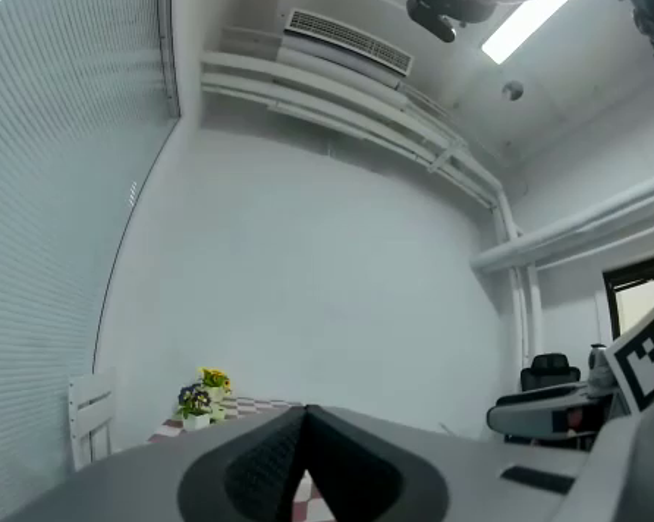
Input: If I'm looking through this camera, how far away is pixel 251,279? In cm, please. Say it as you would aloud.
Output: one hundred twenty-three centimetres
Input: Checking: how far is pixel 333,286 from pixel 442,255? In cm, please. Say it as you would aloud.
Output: one hundred twelve centimetres
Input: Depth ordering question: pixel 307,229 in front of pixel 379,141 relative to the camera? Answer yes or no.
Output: yes
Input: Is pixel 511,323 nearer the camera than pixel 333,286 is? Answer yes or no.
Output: no
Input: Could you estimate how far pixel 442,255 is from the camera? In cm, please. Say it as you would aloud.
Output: one hundred ninety-one centimetres
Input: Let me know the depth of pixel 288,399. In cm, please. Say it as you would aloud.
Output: one hundred six centimetres
